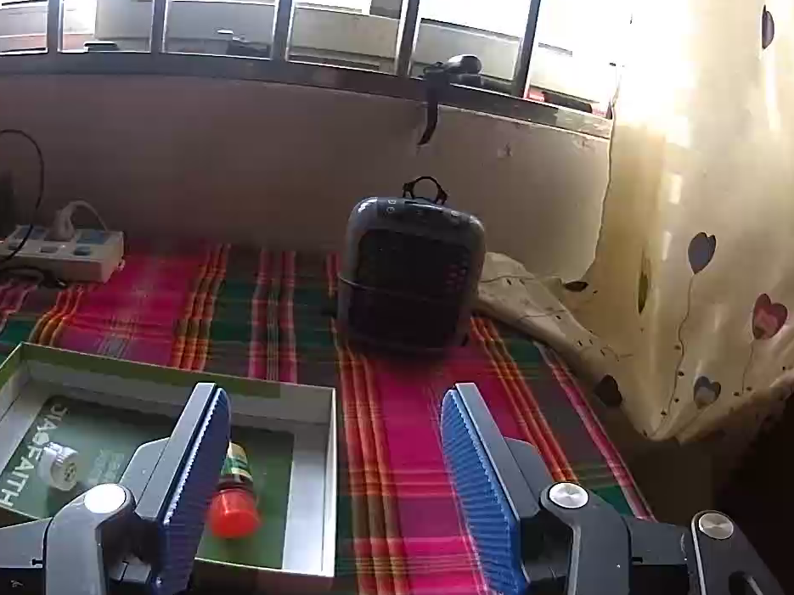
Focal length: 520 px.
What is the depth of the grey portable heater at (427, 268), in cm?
43.6
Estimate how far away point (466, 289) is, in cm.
42.6
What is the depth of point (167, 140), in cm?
56.6
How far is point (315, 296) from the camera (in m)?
0.54
